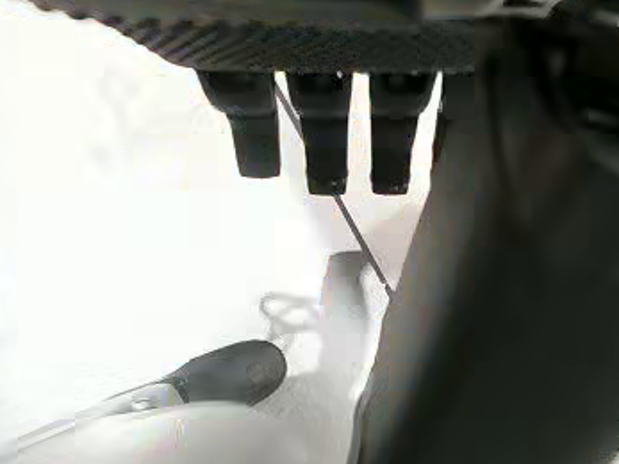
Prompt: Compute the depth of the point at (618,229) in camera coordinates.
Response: 4.5 centimeters.

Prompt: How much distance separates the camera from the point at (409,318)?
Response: 6.5 centimeters.

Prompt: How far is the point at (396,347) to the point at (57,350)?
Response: 57.2 centimeters.

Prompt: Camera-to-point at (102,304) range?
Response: 58.3 centimeters.

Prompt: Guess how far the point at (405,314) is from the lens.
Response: 6.7 centimeters.

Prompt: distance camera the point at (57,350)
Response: 57.1 centimeters.

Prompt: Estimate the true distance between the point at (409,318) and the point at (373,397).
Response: 1.7 centimeters.

